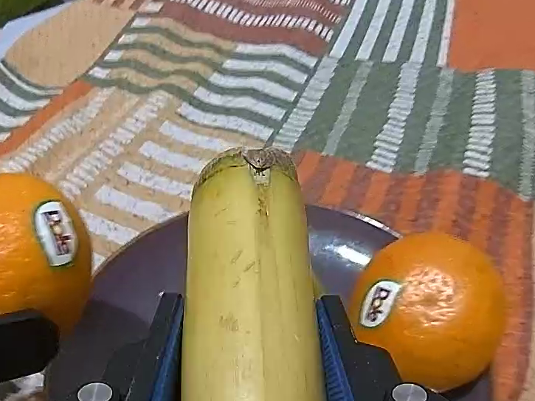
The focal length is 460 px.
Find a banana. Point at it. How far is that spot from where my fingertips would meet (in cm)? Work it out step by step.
Where the fingertips would meet: pixel (250, 325), depth ≈ 12.9 cm
Banana: pixel (252, 337), depth ≈ 9.3 cm
Ahead = object depth - fingertip depth = 9.3 - 12.9 = -3.6 cm
Right of the fingertips ≈ 0.0 cm
Down from the fingertips ≈ -0.8 cm
Total distance = √(ahead² + right² + down²) = √((-3.6)² + 0.0² + (-0.8)²) = 3.7 cm
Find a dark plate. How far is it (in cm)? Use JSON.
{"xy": [128, 270], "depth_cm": 21.7}
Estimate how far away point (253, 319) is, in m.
0.10
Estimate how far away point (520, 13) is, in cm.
35.3
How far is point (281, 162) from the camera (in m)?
0.13
